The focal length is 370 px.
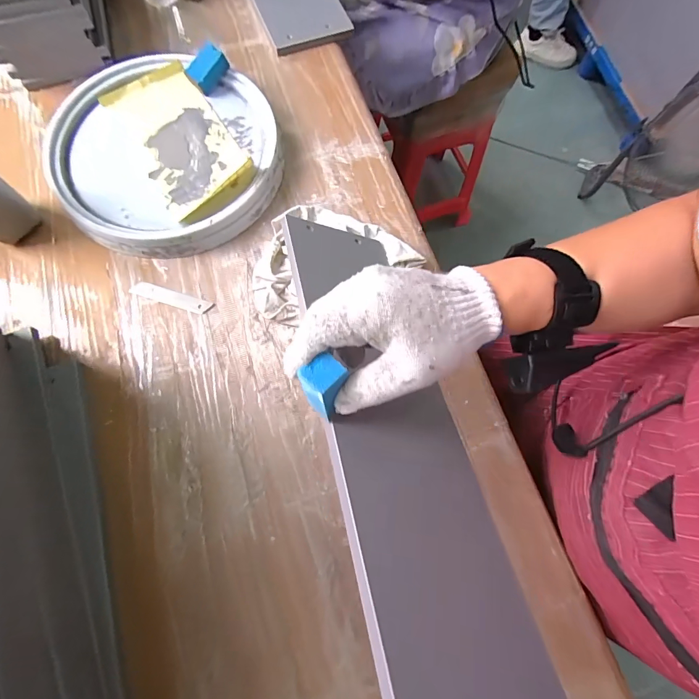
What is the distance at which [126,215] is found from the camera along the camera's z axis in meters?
0.467

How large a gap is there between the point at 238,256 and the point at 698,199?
0.443m

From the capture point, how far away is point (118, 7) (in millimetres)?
622

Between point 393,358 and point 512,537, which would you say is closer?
point 393,358

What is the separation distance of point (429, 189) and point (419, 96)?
74.2 centimetres

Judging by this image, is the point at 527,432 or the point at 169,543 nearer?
the point at 169,543

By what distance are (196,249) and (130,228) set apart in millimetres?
80

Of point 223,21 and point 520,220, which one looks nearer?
point 223,21

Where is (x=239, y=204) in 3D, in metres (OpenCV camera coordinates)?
(-0.139, -0.182, 0.468)

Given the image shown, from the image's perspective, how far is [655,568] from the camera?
274mm

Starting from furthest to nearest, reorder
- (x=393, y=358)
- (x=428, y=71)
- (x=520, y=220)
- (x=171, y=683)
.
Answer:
(x=520, y=220)
(x=428, y=71)
(x=171, y=683)
(x=393, y=358)

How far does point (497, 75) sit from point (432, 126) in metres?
0.179

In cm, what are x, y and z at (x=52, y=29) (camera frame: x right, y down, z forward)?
(-39.8, -42.8, 49.8)

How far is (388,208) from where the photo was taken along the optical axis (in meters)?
0.505

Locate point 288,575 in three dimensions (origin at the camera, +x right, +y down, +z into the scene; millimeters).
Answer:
(-64, 236, 388)

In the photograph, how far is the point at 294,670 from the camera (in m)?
0.369

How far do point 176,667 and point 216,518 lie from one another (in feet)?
0.441

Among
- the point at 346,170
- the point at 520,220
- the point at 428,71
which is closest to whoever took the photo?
the point at 346,170

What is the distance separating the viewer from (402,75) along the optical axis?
0.739m

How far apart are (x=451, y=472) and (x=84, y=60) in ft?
2.430

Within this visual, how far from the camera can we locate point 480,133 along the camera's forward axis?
1.052 m

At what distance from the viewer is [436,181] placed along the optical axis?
1.480 meters

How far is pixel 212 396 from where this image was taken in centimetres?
43.2
